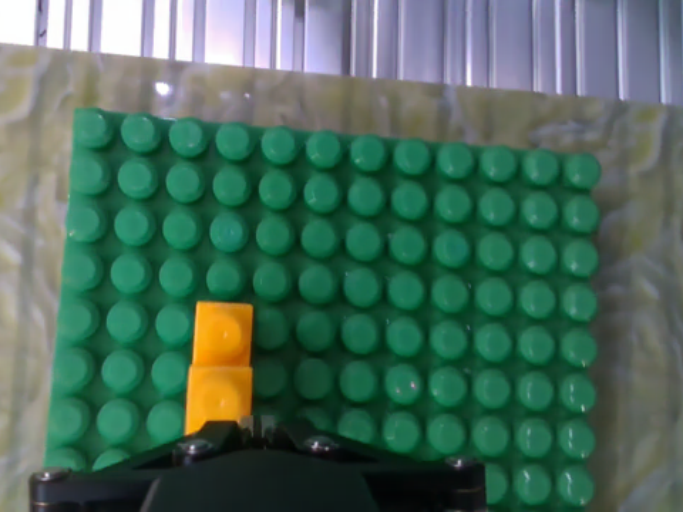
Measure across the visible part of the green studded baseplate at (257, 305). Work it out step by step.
Physical span ≈ 37.3 cm
Edge pixels: (62, 288), (589, 335)
Span in pixels = sqrt((589 - 62)^2 + (335 - 288)^2) = 529 px
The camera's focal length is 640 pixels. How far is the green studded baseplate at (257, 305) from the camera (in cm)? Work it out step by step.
Distance = focal length * physical span / span in pixels = 640 * 37.3 / 529 = 45.1 cm
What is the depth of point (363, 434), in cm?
43.6
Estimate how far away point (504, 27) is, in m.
0.546
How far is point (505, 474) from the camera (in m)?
0.449
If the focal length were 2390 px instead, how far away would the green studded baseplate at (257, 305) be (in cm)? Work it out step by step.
Distance = focal length * physical span / span in pixels = 2390 * 37.3 / 529 = 168.5 cm
